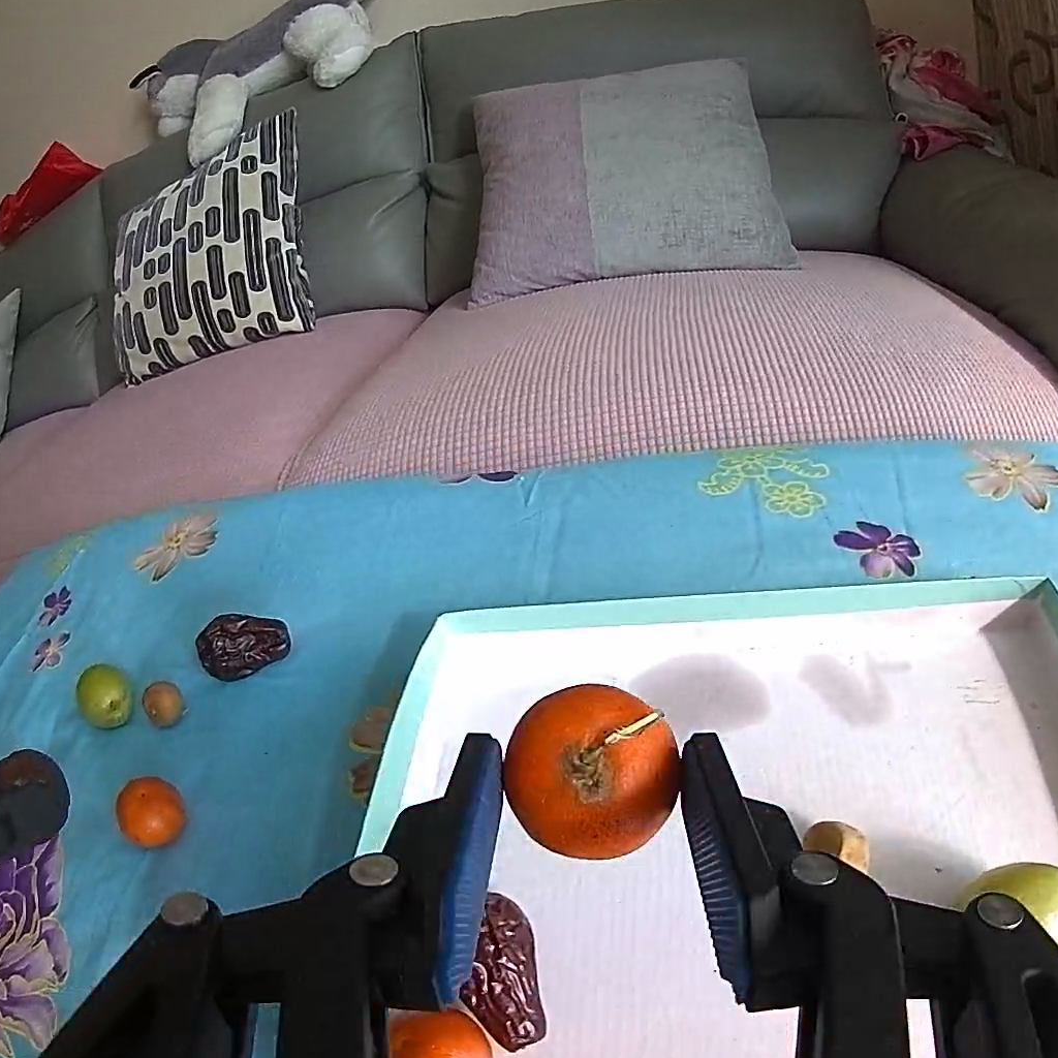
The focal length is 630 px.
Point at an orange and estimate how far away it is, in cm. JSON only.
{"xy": [590, 772], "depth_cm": 10.6}
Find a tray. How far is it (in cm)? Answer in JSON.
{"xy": [899, 736], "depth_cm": 23.1}
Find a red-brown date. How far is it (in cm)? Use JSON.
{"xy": [507, 973], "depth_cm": 16.8}
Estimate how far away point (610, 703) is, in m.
0.116
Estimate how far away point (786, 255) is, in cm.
65.6
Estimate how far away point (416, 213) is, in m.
0.868
